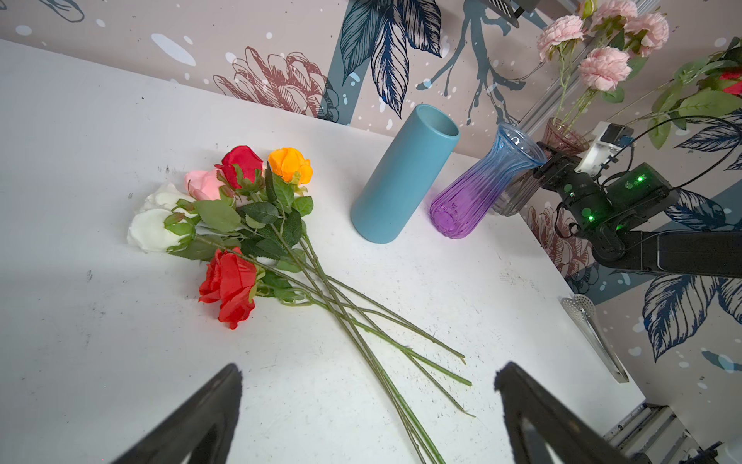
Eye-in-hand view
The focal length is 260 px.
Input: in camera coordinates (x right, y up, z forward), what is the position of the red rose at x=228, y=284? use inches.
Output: (-5.9, -2.3, 10.8)
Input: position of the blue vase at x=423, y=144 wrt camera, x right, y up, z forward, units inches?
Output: (2.8, 3.9, 13.4)
